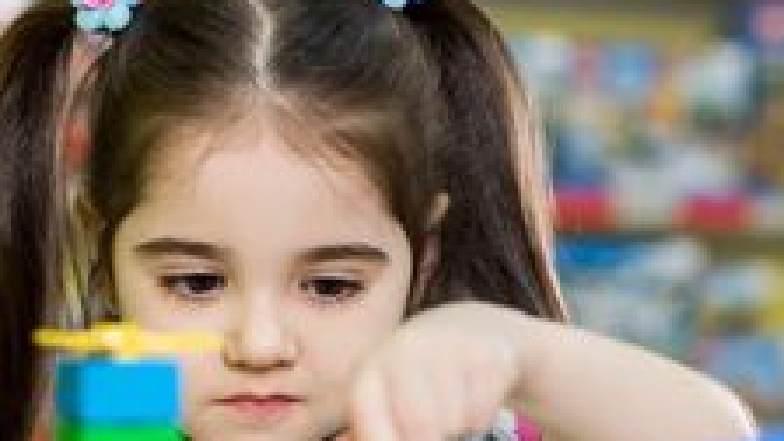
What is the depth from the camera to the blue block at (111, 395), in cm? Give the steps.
Edges: (54, 393), (182, 393)
Real span across the view ~ 3.3 cm
Span in pixels = 182 - 54 = 128 px
Focal length ~ 3860 px
Depth = focal length * real span / span in pixels = 3860 * 3.3 / 128 = 99.5 cm
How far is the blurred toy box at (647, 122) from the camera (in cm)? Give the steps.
Edges: (518, 64), (755, 73)
Real span across the view ~ 20.6 cm
Span in pixels = sqrt((755 - 518)**2 + (73 - 64)**2) = 237 px
Depth = focal length * real span / span in pixels = 3860 * 20.6 / 237 = 335.5 cm
